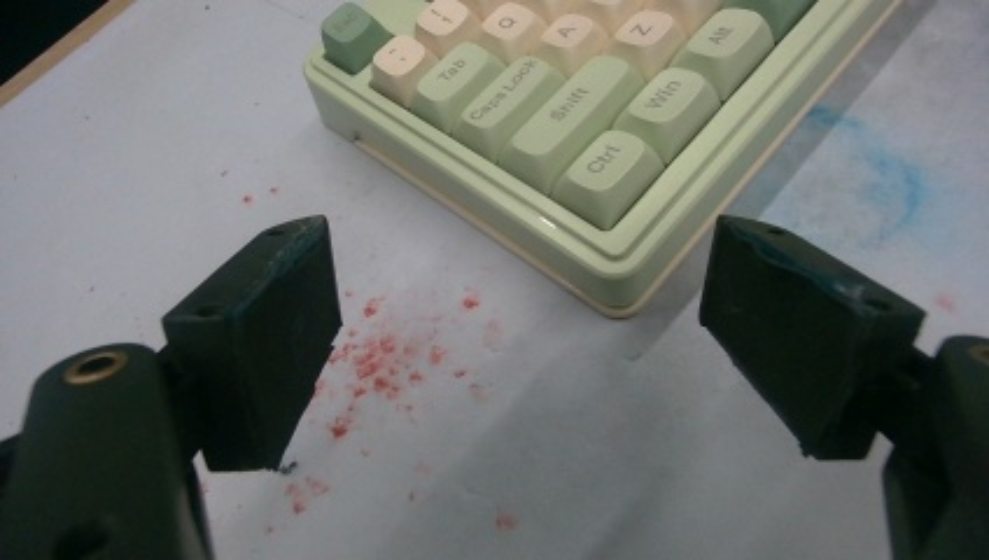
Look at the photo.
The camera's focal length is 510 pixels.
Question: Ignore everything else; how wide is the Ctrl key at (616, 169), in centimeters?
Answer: 2.2

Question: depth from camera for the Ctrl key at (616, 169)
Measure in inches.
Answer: 4.6

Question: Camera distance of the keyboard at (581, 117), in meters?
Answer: 0.126

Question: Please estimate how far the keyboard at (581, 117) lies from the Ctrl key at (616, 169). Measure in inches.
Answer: 0.7

